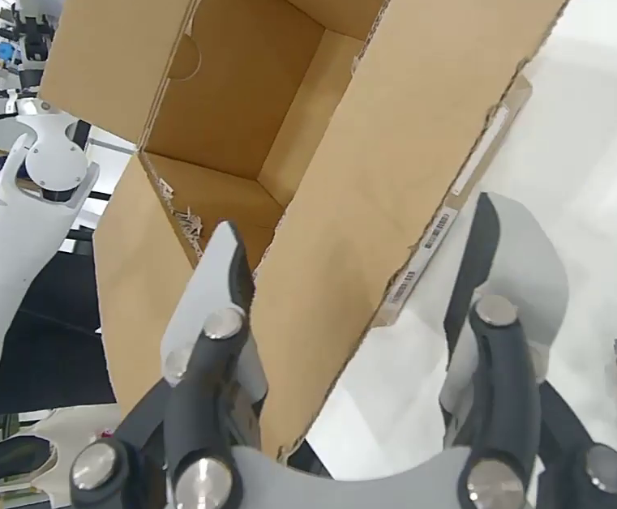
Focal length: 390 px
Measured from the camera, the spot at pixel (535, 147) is 27.2 centimetres away.
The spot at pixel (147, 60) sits 43.1 centimetres from the camera.
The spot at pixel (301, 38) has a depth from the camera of 47.3 centimetres.
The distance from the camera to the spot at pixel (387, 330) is 37.0 centimetres.
